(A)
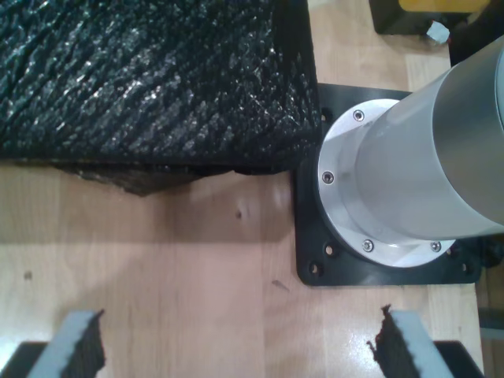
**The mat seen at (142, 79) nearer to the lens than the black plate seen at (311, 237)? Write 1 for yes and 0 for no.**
1

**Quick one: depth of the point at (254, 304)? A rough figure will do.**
I'd say 316 mm.

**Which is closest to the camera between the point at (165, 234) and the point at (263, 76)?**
The point at (263, 76) is the nearer one.

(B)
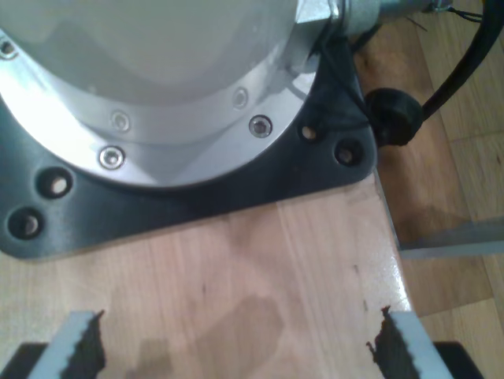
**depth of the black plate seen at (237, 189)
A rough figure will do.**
Maybe 184 mm.

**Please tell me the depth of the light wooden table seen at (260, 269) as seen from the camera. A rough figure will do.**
185 mm or so.

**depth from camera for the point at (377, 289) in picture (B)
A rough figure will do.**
Estimated at 189 mm.

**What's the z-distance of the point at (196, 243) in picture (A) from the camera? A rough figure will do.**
Around 311 mm.

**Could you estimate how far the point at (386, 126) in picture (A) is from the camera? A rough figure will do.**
291 mm, roughly.

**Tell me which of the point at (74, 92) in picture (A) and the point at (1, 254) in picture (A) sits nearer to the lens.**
It's the point at (74, 92) in picture (A).

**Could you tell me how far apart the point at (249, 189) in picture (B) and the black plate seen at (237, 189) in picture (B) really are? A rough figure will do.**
The distance is about 5 mm.

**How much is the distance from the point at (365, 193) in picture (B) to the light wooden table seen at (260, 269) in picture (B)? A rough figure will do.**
Best guess: 52 mm.

